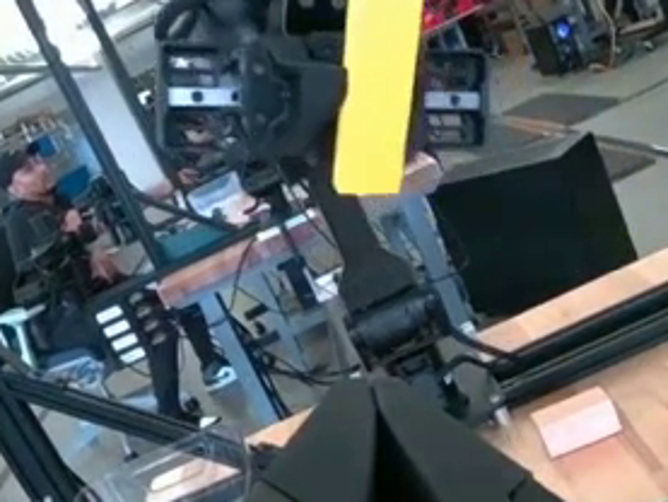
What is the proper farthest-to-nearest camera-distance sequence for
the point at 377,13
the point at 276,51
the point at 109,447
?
the point at 109,447
the point at 276,51
the point at 377,13

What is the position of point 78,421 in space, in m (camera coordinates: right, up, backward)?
(-0.246, -0.164, -0.735)

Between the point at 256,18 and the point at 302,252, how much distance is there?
5.002ft

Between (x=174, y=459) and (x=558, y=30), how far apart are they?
5.40 meters

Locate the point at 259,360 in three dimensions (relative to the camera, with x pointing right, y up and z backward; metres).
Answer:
(-0.211, -0.308, -2.174)

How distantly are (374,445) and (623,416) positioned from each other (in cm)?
60.6

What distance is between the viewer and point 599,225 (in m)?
2.55

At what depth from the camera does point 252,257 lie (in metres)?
1.97

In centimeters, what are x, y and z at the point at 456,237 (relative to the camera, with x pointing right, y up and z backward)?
(42.8, 4.6, -275.4)

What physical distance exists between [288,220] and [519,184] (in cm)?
95.3

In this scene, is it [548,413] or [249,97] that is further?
[548,413]

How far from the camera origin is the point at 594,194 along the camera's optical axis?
255.1cm

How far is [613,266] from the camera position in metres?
2.56

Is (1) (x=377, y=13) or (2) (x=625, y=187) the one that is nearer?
(1) (x=377, y=13)

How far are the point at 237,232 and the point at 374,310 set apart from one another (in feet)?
4.44

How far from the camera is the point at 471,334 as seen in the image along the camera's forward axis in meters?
0.84

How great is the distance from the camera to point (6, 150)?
15.466 ft

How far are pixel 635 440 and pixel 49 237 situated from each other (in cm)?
180.6

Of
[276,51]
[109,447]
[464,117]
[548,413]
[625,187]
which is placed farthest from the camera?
[625,187]

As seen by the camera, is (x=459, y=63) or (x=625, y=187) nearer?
(x=459, y=63)

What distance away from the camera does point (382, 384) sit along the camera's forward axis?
100 mm

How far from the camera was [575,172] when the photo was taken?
249.3 centimetres

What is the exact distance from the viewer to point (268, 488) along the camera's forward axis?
0.231ft
